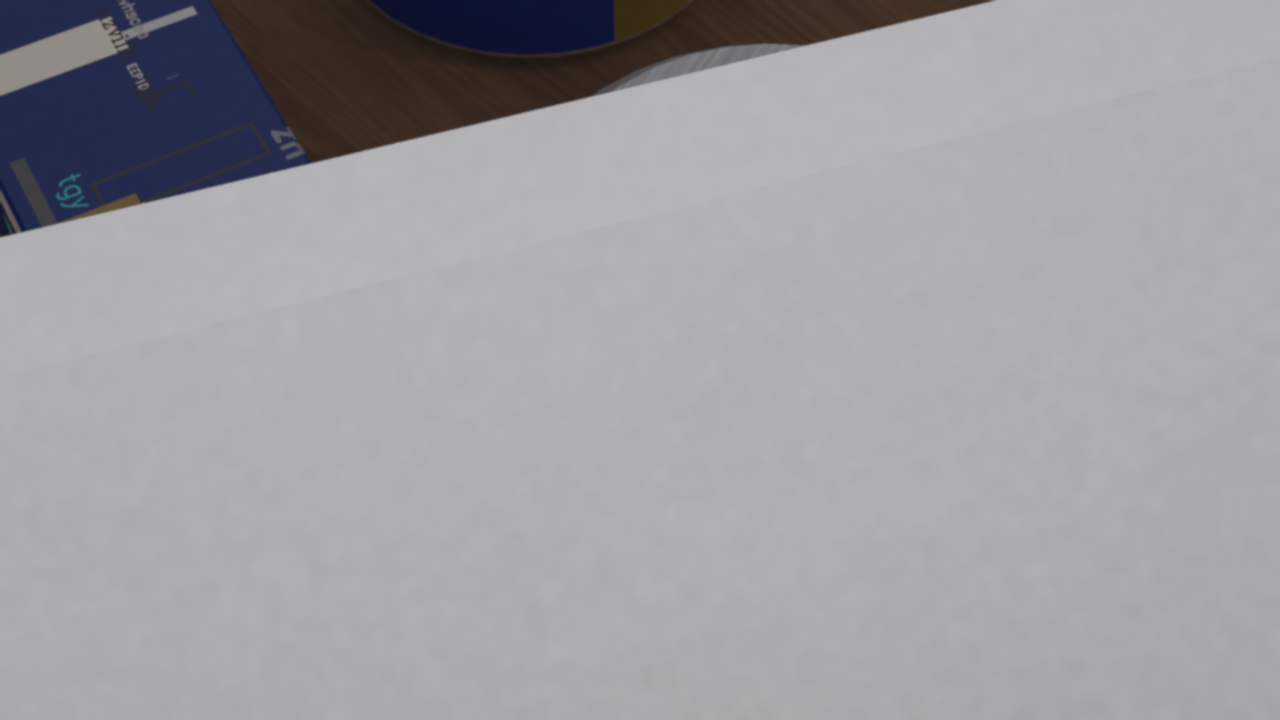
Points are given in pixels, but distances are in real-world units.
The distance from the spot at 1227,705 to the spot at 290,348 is thirteen centimetres.
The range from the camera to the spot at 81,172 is thirty-eight centimetres.
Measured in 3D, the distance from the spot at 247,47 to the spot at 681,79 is thirty-two centimetres.
